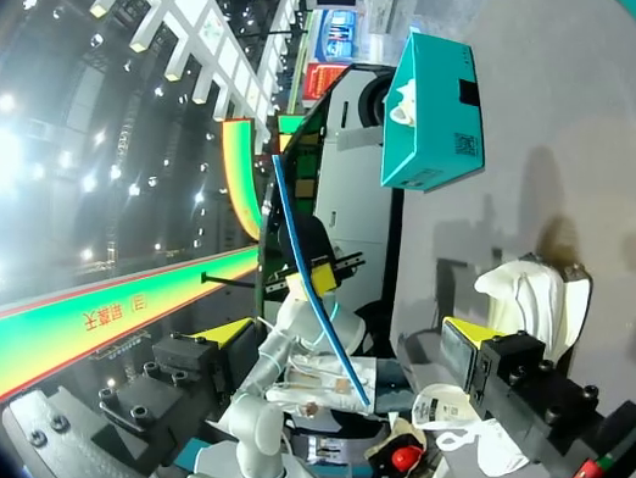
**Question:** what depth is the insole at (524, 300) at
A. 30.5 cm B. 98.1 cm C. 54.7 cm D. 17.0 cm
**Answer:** D

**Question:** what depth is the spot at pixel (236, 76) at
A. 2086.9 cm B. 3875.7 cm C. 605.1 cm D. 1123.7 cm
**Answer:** C

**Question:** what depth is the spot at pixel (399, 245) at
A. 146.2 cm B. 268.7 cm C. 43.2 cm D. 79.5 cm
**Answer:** B

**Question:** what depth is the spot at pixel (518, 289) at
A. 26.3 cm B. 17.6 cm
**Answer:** B

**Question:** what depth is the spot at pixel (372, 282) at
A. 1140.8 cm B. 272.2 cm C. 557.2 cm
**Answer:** B

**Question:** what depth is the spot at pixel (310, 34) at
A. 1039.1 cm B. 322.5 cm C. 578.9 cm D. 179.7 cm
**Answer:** C

